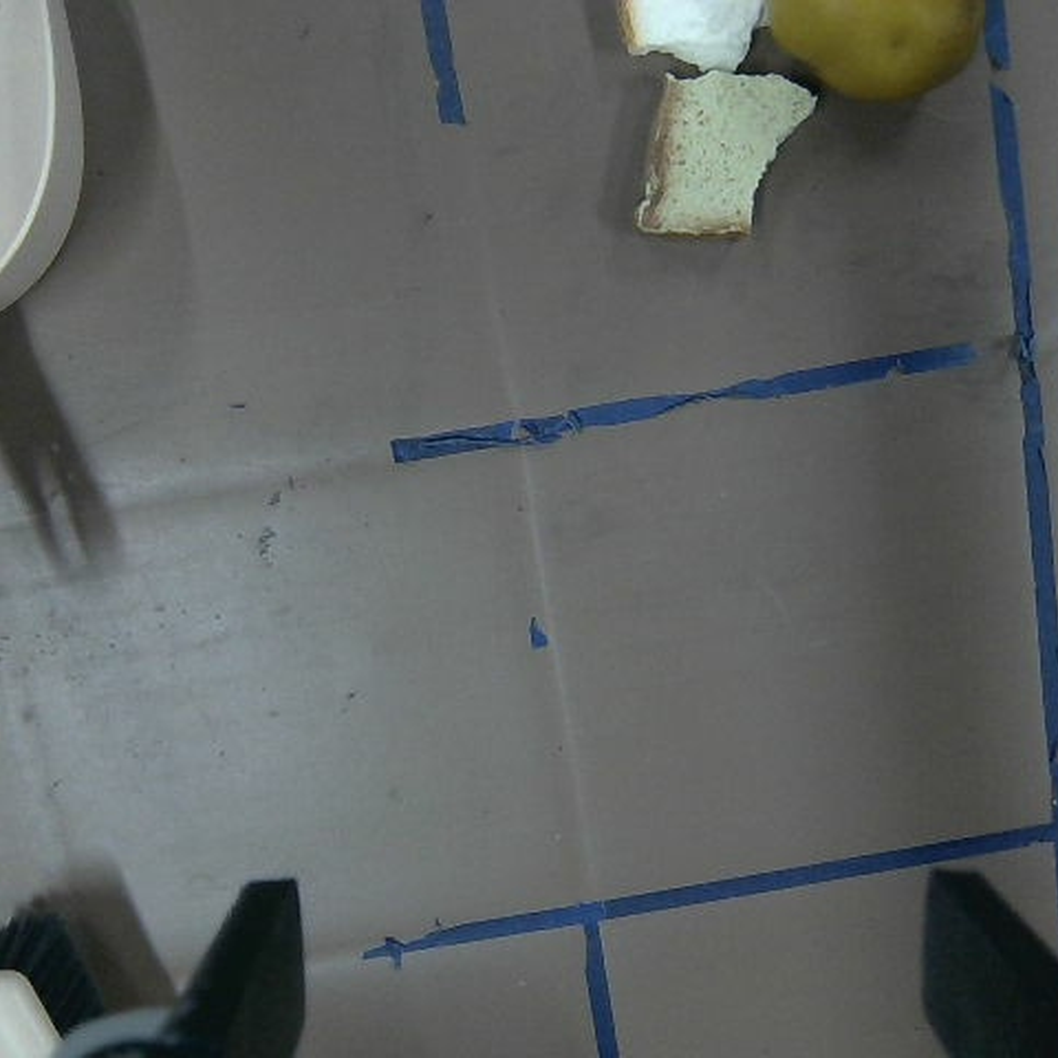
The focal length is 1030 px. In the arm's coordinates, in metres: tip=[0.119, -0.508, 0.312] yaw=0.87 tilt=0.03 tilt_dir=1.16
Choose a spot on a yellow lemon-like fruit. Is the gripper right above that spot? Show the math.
Yellow lemon-like fruit: pixel (876, 49)
Where the gripper would land: (541, 584)
Offset right in the picture: about 0.132 m
Offset up in the picture: about 0.215 m
Picture right, in the arm's axes = (cos(yaw), sin(yaw)) = (cos(0.87), sin(0.87)) = (0.645, 0.764)
Picture up, in the arm's axes = (-sin(yaw), cos(yaw)) = (-0.764, 0.645)
Move = offset right * picture right + offset up * picture up = 0.132 * (0.645, 0.764) + 0.215 * (-0.764, 0.645) = (-0.079, 0.240) m
Target = tip + move = (0.119, -0.508) + (-0.079, 0.240) = (0.040, -0.268) m
Length of the move = sqrt((-0.079)^2 + 0.240^2) = 0.253 m
Lined up (within 0.02 m)? 0.253 >= 0.02, so no
